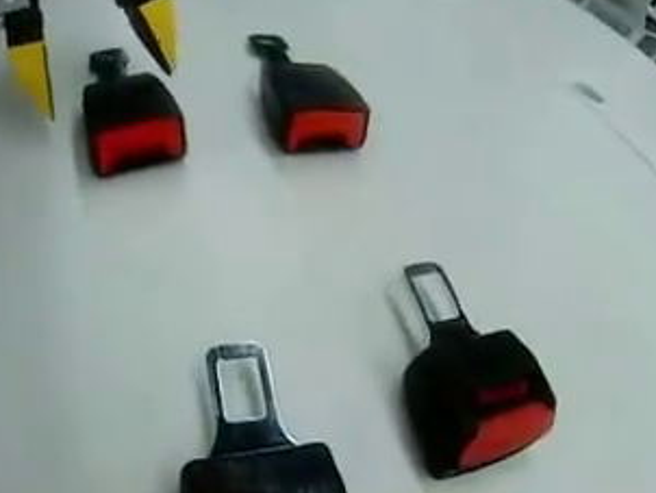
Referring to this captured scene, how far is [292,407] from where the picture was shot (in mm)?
157

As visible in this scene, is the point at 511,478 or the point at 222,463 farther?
the point at 511,478

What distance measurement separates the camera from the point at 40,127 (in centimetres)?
24.2

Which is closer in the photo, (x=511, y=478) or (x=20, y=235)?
(x=511, y=478)

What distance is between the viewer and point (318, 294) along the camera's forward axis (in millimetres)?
193

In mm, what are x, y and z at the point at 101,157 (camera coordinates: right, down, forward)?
(-109, -48, 206)

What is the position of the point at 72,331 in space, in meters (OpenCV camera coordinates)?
(-0.098, 0.031, 0.157)

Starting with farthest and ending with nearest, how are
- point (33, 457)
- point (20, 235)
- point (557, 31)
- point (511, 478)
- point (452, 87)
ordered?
point (557, 31) > point (452, 87) > point (20, 235) > point (511, 478) > point (33, 457)

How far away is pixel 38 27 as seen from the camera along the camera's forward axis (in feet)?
0.645

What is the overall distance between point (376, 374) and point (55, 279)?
0.458 feet

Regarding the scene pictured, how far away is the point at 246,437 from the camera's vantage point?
0.136 metres

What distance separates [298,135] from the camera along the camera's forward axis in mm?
244

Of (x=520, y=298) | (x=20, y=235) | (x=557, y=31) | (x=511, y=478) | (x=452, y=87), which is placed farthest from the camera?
(x=557, y=31)

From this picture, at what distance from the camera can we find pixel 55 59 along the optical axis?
12.05 inches

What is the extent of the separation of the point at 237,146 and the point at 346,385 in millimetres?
149

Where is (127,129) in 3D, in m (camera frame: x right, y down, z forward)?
(-0.094, -0.060, 0.204)

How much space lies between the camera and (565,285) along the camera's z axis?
0.235m

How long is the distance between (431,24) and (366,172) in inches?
13.32

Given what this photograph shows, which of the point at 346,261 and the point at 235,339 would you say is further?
the point at 346,261

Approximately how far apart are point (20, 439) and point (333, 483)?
108 mm

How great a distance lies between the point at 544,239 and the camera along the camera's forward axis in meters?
0.257

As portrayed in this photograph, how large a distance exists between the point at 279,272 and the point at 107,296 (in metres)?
0.073

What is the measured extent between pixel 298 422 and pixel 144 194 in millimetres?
134
